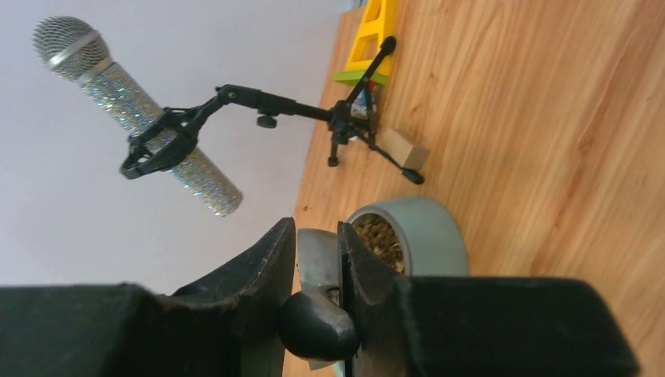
**Question:** What distance separates the surface at <611, 243> from the surface at <244, 203> in centimeters? Answer in JSON.
**Answer:** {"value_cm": 51.8}

**Question:** At what distance from the camera does the surface at <657, 203> appear in centimeters? Answer in JSON.
**Answer:** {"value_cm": 18.7}

**Question:** Who is nearer to the camera, the surface at <565, 139> or the surface at <244, 203>? Answer in JSON.
**Answer:** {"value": "surface at <565, 139>"}

**Question:** Which has the larger depth value, the surface at <611, 243> or the surface at <159, 82>? Answer in JSON.
**Answer:** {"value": "surface at <159, 82>"}

